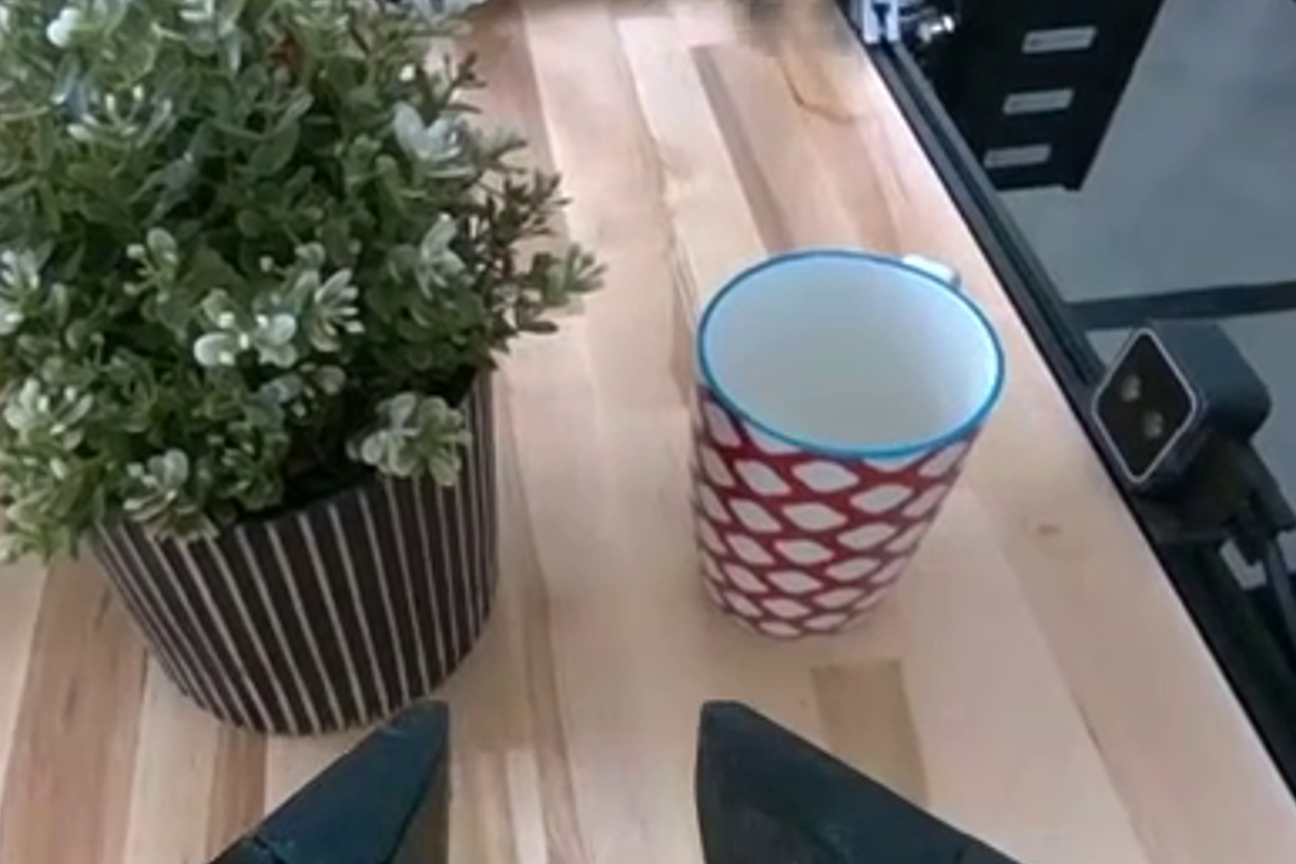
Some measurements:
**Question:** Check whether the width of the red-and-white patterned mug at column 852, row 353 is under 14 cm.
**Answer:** Yes.

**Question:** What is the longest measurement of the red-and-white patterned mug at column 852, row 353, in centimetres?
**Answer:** ~11.8 cm.

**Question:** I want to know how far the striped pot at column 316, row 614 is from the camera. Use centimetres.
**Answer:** ~30.6 cm.

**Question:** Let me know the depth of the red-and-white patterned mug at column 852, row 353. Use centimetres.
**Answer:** ~33.6 cm.

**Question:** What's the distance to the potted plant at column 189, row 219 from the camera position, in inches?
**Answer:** ~9.1 in.

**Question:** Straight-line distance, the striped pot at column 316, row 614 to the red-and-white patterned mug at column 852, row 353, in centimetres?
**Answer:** ~18.2 cm.

